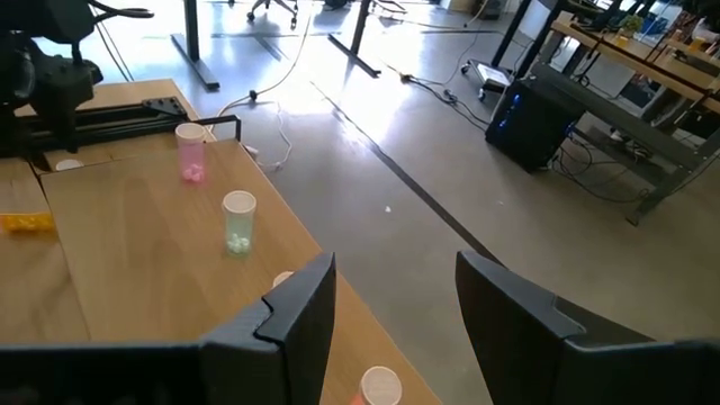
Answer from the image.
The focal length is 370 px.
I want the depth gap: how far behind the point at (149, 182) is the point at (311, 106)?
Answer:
2.10 metres.
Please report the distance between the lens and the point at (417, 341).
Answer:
1.44 metres.
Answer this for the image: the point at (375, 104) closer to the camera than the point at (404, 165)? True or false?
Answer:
False.
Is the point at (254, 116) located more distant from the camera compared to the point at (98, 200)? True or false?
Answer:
True.
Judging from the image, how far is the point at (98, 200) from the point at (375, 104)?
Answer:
2.51 metres.
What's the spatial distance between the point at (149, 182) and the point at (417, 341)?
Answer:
1.28 metres.
